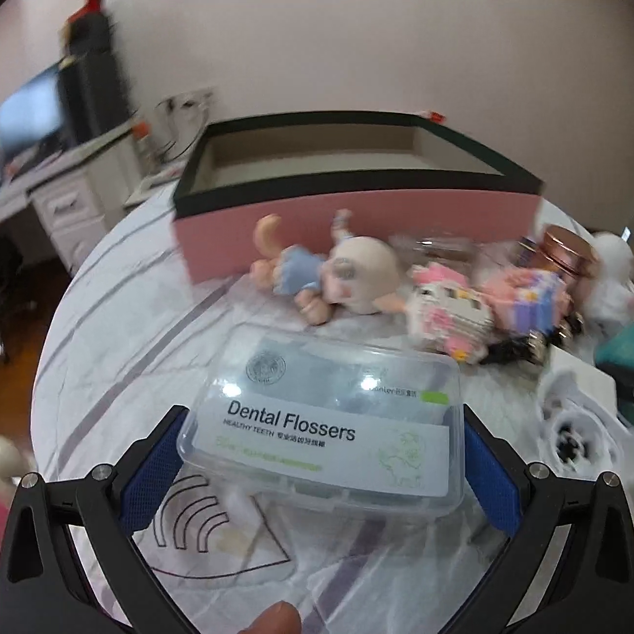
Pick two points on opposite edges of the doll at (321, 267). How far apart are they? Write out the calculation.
Physical span ≈ 7.8 cm
Edges: (250, 272), (397, 262)
Span in the image = sqrt((397 - 250)^2 + (272 - 262)^2) = 147 px
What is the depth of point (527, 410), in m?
0.115
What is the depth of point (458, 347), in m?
0.125
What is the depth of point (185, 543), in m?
0.080
